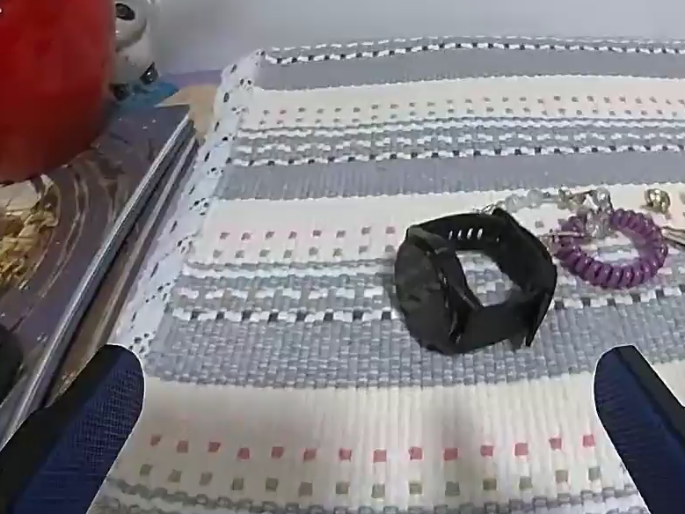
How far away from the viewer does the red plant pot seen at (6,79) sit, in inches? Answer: I'd say 9 inches.
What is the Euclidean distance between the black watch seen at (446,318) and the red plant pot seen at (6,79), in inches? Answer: Roughly 10 inches in a straight line.
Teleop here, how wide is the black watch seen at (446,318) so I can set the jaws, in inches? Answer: About 3 inches, judging by the image.
